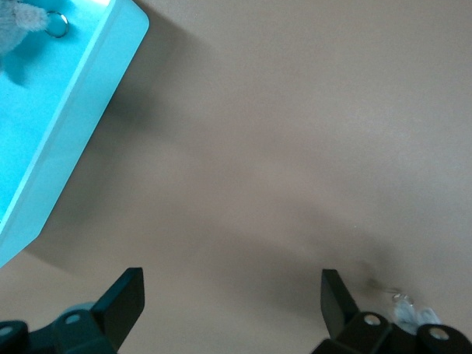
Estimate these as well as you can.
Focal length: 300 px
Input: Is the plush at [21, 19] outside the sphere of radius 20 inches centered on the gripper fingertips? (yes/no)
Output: No
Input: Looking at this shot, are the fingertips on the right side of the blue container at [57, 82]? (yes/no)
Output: Yes
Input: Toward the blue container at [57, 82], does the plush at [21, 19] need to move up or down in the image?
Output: Down
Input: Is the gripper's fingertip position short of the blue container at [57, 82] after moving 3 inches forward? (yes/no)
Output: Yes
